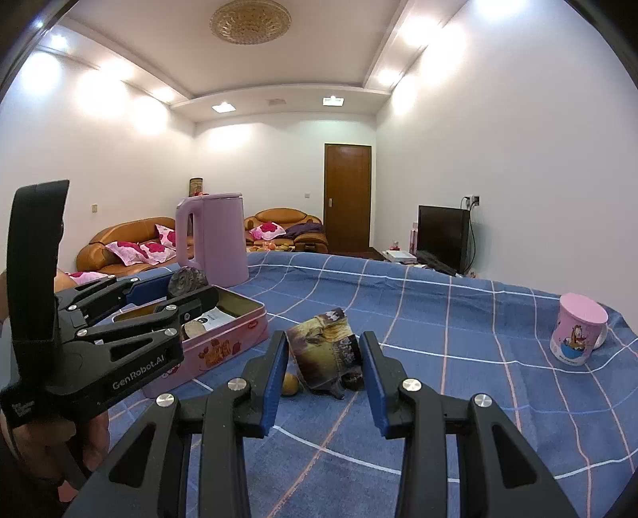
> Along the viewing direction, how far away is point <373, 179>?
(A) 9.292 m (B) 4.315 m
(B)
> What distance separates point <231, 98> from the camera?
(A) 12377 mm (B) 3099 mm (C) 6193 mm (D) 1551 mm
(B)
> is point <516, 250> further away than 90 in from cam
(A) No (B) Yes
(A)
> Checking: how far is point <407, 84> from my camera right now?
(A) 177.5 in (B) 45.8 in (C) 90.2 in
(C)
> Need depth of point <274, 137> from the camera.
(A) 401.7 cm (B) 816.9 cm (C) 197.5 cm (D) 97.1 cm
(A)
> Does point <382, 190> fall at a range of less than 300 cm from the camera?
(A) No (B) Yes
(A)
